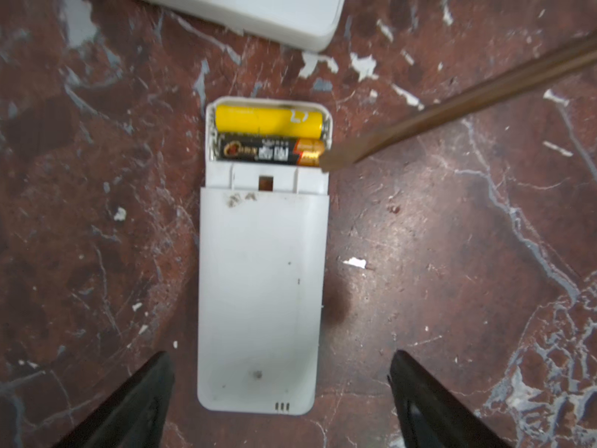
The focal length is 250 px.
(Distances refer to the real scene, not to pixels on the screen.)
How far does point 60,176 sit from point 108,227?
2.9cm

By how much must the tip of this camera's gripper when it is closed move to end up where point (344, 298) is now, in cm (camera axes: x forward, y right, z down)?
(3.2, 3.0, -1.6)

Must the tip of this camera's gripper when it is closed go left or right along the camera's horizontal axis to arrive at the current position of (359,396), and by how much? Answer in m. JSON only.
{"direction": "right", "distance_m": 0.039}

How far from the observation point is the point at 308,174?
4.05 inches

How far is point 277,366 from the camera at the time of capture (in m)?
0.11

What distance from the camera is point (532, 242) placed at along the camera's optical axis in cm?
13.1

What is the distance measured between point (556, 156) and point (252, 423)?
194mm

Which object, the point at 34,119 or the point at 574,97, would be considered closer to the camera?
the point at 34,119

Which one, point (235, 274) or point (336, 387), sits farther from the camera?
point (336, 387)

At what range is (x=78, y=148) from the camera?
10.6 centimetres

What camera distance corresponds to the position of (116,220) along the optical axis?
0.11 metres

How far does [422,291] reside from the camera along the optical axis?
0.13 m

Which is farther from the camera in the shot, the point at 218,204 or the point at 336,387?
the point at 336,387

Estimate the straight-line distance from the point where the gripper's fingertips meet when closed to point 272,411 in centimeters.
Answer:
3.3

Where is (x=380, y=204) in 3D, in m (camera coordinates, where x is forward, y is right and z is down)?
(0.122, 0.038, -0.009)

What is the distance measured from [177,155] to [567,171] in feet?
0.60

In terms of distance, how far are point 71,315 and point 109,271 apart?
2.9cm

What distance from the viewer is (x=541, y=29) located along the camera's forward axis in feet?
0.39

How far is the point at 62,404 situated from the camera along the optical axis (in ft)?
0.40

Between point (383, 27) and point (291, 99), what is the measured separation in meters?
0.05

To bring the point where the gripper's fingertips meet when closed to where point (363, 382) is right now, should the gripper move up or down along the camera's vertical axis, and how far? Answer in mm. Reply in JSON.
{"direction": "down", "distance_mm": 26}

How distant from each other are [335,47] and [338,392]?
15.6 cm

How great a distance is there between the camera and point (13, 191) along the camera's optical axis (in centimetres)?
10.6

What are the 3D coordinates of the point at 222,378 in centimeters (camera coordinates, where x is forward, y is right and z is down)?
(10.7, -3.3, 6.3)

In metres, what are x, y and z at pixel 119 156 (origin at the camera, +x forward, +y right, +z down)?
(0.108, -0.081, -0.028)
